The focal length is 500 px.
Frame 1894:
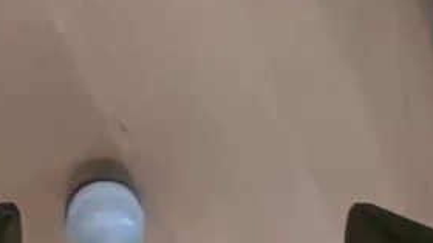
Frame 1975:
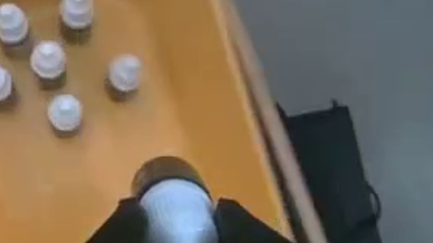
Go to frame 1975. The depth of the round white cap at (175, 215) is 9.6cm.
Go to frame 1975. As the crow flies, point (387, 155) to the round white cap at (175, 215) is 126.1cm.
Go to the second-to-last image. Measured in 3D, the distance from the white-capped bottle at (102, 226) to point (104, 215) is 0.2cm.
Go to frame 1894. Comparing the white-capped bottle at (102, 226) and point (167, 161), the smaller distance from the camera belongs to the white-capped bottle at (102, 226).
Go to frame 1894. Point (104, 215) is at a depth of 10.4cm.
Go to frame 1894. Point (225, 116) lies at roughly 14.4cm from the camera.
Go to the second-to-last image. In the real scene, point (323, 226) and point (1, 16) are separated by 11.0cm, point to point.
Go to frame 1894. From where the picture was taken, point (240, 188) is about 14.8cm away.
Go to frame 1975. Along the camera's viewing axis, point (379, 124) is 129.6cm out.
